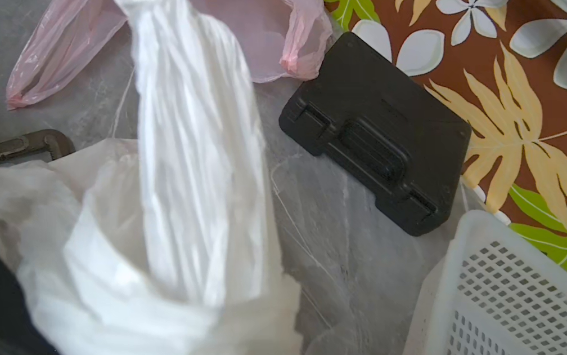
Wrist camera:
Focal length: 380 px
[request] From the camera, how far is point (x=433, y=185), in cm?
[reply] Roughly 47.5 cm
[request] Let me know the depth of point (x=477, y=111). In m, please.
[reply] Roughly 0.592 m
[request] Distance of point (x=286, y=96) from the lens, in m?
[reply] Roughly 0.537 m
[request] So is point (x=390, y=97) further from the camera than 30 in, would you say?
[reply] No
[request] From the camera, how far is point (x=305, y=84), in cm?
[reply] Roughly 47.0 cm
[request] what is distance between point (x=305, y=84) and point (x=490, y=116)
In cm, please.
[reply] Roughly 29.9 cm
